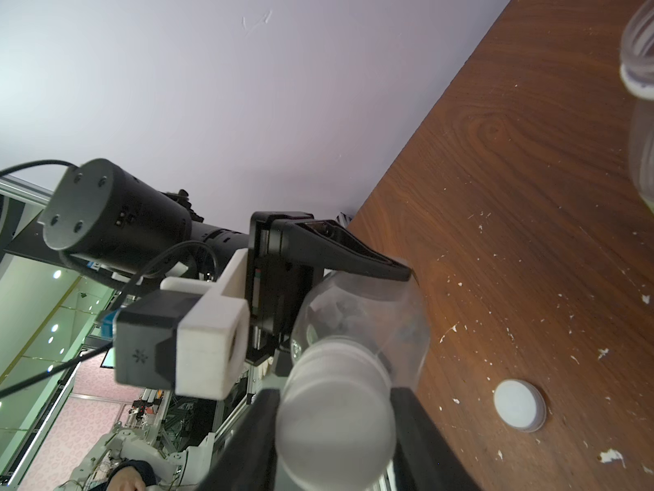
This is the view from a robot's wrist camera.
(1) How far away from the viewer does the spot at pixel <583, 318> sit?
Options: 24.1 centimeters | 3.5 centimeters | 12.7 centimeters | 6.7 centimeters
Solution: 24.1 centimeters
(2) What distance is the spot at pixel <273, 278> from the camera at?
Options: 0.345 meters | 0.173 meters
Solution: 0.173 meters
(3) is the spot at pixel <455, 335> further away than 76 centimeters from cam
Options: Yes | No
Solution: No
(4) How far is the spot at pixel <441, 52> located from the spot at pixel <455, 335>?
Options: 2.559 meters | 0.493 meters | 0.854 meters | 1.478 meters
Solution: 0.493 meters
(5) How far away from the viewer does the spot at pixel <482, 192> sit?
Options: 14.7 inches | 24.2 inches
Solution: 14.7 inches
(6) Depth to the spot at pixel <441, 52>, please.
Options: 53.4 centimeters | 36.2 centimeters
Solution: 53.4 centimeters
